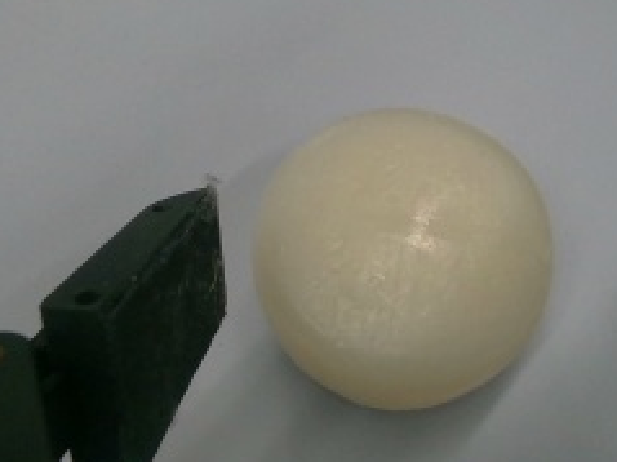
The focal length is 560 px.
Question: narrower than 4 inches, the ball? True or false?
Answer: true

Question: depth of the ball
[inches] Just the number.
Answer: 4.4

